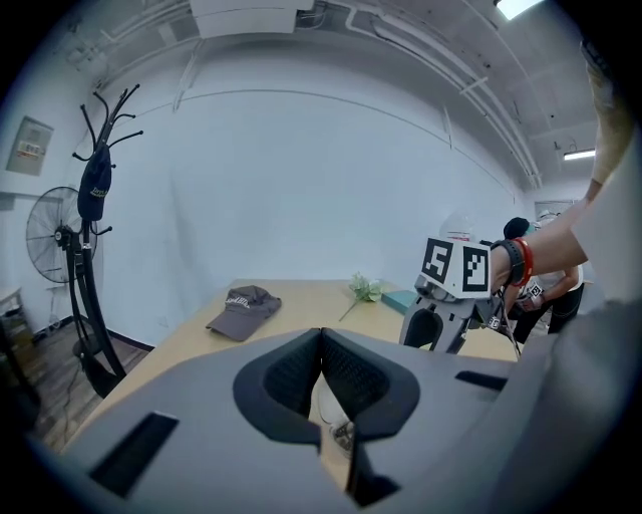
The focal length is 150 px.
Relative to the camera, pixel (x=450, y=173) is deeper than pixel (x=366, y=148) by 8 in.
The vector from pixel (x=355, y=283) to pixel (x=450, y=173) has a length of 69 in.
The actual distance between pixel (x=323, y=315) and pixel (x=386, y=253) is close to 33 in.
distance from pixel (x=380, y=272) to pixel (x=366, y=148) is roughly 41 in
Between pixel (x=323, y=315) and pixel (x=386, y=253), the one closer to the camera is pixel (x=323, y=315).
